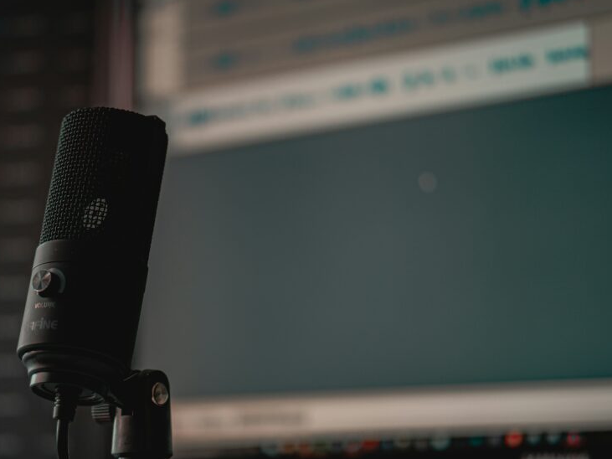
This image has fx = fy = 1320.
Please tell me how long the black microphone at (92, 255) is.

14.5 centimetres

Find the real distance, not the image one, between the microphone mesh grille at (105, 178) and the black microphone at (92, 255).

3.9 centimetres

Can the hand, opened 9 centimetres, get around the black microphone at (92, 255)? Reply YES or NO.

YES

Would you mind estimating how wide the microphone mesh grille at (105, 178) is?

5.4 centimetres

